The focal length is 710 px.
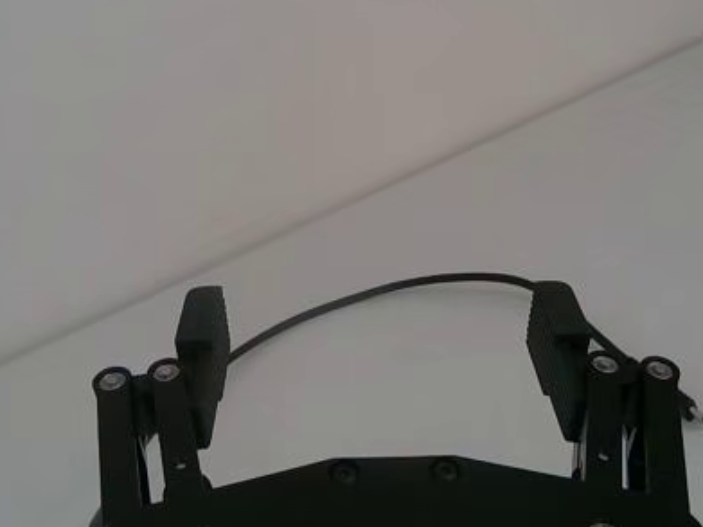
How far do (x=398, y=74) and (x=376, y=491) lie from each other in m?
0.434

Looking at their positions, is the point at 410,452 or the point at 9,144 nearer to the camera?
the point at 410,452

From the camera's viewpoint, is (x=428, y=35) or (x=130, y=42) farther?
(x=428, y=35)

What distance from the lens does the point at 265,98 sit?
459 millimetres

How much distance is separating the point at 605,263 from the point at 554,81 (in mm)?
254

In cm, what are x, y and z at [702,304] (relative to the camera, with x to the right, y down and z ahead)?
(17.3, 2.0, 34.9)

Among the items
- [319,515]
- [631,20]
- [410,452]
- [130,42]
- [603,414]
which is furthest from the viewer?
[631,20]

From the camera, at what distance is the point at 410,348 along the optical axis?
382 millimetres

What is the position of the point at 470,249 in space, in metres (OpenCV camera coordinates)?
(0.074, -0.009, 0.445)

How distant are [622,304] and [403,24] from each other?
0.829ft

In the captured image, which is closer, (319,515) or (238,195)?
(319,515)

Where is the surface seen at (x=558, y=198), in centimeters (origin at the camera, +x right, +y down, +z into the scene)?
(13.8, -4.3, 47.0)

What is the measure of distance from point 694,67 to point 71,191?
20.30 inches

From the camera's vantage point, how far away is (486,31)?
53.7 centimetres

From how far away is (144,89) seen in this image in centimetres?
41.5

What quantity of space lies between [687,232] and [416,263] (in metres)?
0.159

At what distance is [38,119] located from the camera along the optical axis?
1.278 feet

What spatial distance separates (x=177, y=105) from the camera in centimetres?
42.9

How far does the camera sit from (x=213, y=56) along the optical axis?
1.408 ft

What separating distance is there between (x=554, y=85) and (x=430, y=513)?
55.0cm

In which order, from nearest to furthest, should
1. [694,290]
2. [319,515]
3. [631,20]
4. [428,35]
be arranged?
[319,515] → [694,290] → [428,35] → [631,20]

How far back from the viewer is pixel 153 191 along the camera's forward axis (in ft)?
1.451

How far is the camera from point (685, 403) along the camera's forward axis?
30.1cm
